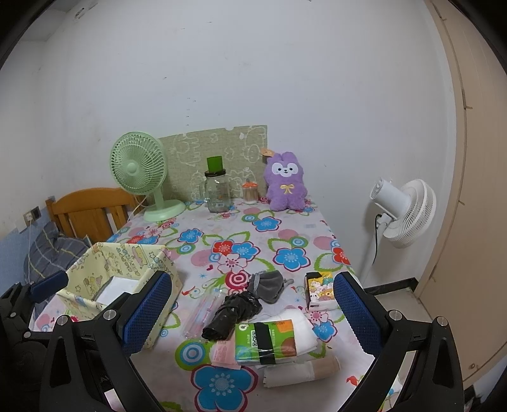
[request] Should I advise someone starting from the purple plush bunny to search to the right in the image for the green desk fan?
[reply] No
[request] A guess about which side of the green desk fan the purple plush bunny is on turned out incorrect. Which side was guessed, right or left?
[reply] Left
